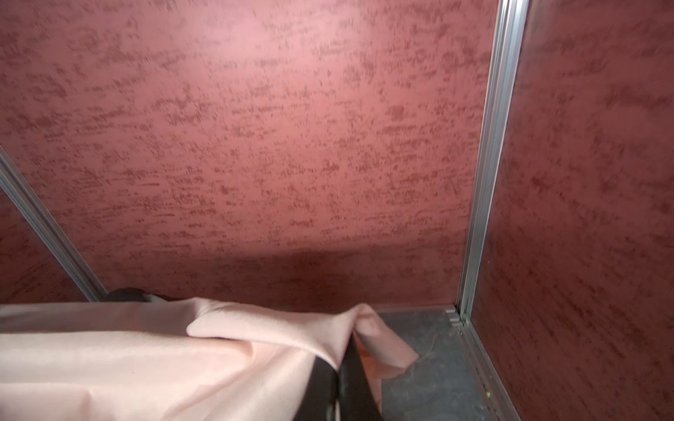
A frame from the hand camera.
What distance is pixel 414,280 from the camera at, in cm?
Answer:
73.3
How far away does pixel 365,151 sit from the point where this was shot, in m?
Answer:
0.563
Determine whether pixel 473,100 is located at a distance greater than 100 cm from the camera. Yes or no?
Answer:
No
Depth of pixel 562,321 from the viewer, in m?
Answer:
0.393
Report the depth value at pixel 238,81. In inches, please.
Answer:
19.8
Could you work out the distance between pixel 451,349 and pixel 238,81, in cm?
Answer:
80.7
